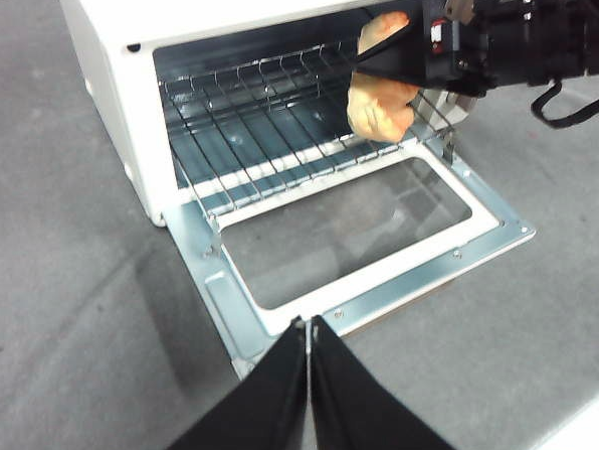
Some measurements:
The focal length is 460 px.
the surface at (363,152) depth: 46.5 centimetres
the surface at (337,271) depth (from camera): 41.3 centimetres
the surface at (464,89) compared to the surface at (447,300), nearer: the surface at (464,89)
